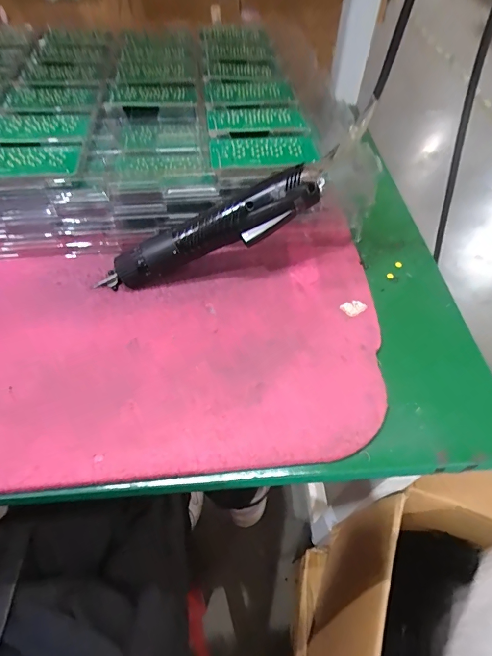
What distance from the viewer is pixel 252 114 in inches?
17.10

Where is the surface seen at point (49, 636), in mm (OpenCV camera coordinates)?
(-181, 284, 365)

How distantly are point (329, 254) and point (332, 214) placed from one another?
0.152 ft

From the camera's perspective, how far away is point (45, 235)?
0.39m

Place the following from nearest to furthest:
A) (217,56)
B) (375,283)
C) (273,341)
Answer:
1. (273,341)
2. (375,283)
3. (217,56)

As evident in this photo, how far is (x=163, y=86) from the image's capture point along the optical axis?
1.574 ft

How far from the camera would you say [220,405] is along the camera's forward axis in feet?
1.05

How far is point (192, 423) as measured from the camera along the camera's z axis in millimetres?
310

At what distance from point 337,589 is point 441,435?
403 mm

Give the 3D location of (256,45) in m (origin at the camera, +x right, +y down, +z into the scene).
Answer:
(0.014, -0.386, 0.542)

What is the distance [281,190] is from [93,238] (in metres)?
0.20

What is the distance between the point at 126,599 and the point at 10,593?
107mm

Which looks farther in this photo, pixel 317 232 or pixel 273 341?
pixel 317 232

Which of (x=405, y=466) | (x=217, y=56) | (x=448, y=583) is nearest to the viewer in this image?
(x=405, y=466)

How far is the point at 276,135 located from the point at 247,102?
0.241 feet

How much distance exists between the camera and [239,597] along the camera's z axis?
0.93 metres

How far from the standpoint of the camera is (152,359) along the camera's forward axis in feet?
1.14

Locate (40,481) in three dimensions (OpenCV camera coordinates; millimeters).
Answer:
(-143, 107, 277)

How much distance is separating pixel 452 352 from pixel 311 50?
1161mm

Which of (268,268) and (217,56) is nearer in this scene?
(268,268)

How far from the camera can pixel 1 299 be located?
15.07 inches

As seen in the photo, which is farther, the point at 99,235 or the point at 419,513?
the point at 419,513

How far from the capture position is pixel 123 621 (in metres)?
0.39
